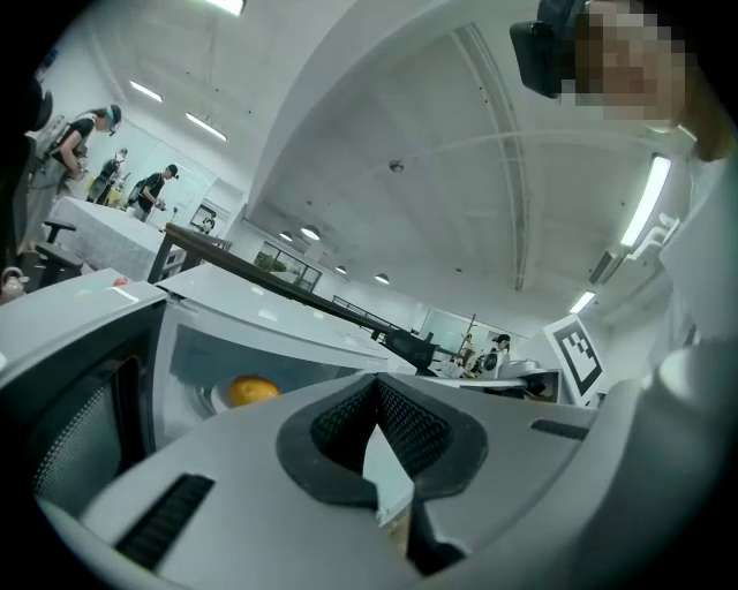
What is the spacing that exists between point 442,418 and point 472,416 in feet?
0.040

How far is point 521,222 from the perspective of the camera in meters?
2.280

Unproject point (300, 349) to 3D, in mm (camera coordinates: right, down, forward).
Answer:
(-93, 76, 217)

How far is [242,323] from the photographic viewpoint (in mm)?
166

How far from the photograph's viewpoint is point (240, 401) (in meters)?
0.223

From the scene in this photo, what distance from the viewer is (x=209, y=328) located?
0.144 metres

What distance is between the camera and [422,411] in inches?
2.74

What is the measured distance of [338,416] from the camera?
7.3cm

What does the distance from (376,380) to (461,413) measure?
55mm

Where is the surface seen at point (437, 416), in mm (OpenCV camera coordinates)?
(28, 52, 62)

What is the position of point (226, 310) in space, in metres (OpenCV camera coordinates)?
(-0.157, 0.020, 0.159)

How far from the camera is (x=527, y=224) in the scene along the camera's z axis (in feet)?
7.213

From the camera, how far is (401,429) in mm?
81

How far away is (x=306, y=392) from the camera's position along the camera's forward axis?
7.9 centimetres
